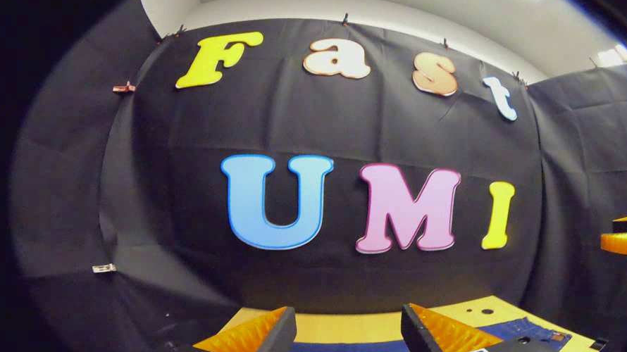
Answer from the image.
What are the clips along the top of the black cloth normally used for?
They are used to hold cloth or other thin material in place.

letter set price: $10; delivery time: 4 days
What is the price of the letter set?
It is $10.

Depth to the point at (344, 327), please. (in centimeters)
Along the camera's viewing axis, the point at (344, 327) is 54.3 centimeters out.

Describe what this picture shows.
A wide-angle view shows colorful cut-out letters on a black cloth backdrop, with the orange and black fingers of a gripper at the bottom edge.

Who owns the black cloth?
The photo doesn't show that.

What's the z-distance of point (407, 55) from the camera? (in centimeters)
From the viewpoint of this photo, point (407, 55) is 64.6 centimeters away.

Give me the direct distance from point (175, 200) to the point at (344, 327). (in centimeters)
Taking depth into account, point (175, 200) and the point at (344, 327) are 70.7 centimeters apart.

